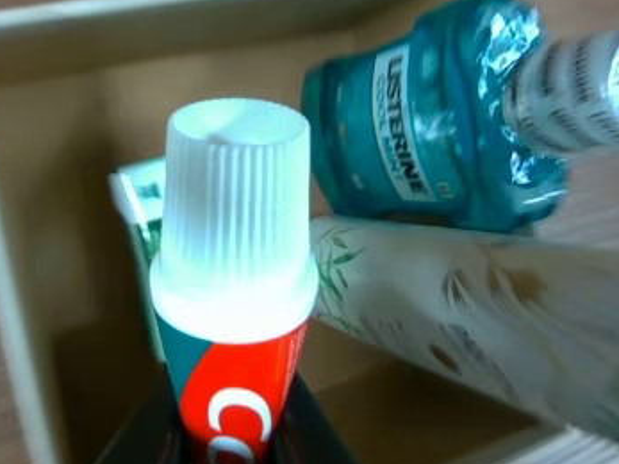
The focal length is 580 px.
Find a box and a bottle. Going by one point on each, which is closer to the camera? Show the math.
Box: at (41, 106), depth ≈ 26.2 cm
Bottle: at (453, 115), depth ≈ 18.2 cm
Comparison: 18.2 < 26.2
Closer to the camera: bottle
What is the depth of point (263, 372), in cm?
6.7
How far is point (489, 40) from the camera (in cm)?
17.2
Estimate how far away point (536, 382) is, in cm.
14.4
